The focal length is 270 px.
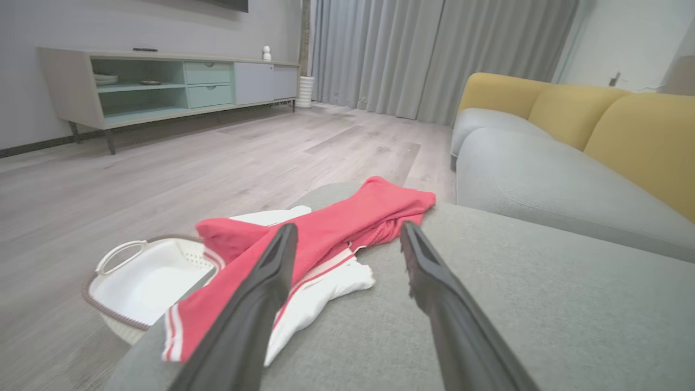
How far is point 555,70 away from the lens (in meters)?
2.96

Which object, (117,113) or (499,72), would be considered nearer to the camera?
(117,113)

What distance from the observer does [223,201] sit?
1.12 metres

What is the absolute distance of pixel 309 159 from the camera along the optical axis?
1.71m

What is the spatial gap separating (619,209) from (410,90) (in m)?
3.37

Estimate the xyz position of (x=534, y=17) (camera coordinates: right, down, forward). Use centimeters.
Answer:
(210.3, -214.7, 285.8)

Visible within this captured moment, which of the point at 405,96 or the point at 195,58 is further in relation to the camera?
the point at 405,96

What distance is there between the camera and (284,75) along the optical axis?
2.66m

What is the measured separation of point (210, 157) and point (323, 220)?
1461 millimetres

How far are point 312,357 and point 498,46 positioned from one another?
3.97 meters

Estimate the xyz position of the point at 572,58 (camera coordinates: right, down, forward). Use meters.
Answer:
(2.278, -1.503, 2.562)

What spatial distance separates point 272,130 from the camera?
2240mm

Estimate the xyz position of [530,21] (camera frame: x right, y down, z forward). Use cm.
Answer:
(207.5, -210.7, 288.8)

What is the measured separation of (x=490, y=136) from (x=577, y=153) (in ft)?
1.26

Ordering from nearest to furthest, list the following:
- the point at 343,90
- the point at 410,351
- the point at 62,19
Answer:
the point at 410,351
the point at 62,19
the point at 343,90

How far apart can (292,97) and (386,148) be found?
1.42 metres

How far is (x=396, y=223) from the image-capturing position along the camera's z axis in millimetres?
373

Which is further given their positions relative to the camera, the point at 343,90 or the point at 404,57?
the point at 343,90

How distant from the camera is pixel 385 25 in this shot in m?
3.36

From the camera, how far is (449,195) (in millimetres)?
1486

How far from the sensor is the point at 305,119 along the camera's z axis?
9.279 feet

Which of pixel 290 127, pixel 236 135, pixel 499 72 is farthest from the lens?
pixel 499 72

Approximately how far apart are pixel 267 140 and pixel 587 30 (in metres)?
3.11
